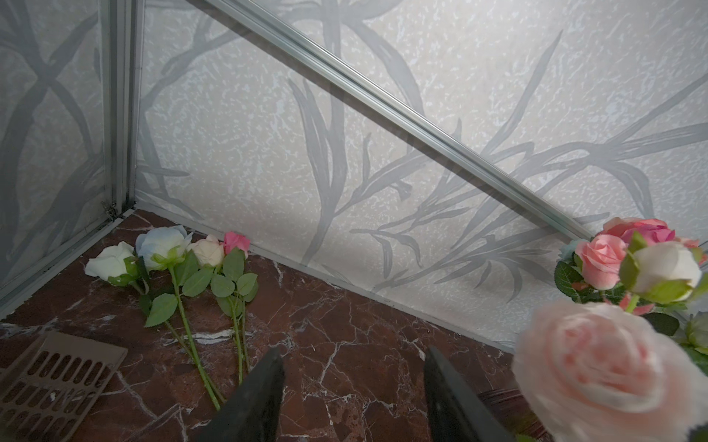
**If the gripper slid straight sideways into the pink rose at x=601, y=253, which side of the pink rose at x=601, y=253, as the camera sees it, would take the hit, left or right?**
left

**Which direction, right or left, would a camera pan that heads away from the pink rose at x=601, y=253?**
left

